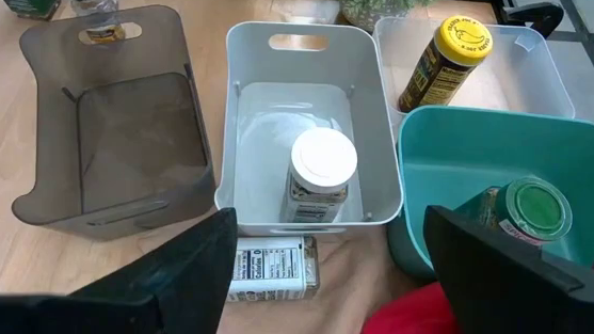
How long would a straight line from the yellow-lidded jar located at <445, 62> to pixel <469, 90> be? Give it in centimeters. Answer in a sentence.
Answer:
It comes to 13.1 cm.
Need depth of the white-lidded jar located at <321, 175> from the camera. Give it in centimeters. Tell me briefly.
Answer:
22.8 cm from the camera.
I'd like to know which is nearer the camera: the teal bin located at <455, 145> or pixel <588, 27>. Answer in a sentence.
Answer:
That would be the teal bin located at <455, 145>.
Find the distance between the yellow-lidded jar located at <445, 62> and the camera. Give it in centimeters. Answer in a sentence.
Answer:
The depth is 30.9 cm.
Under 13 cm from the camera, the green-lidded jar located at <531, 212>? Answer yes or no.
Answer:
No.
please estimate depth for pixel <271, 270>
Give it in centimeters. Tell me briefly.
Answer:
26.2 cm or so.
camera to pixel <469, 90> distance pls
Give it in centimeters. Tell me briefly.
Answer:
Roughly 41.7 cm.
Pixel <399, 122> closer than 30 cm to the lens? Answer yes or no.
Answer:
No.
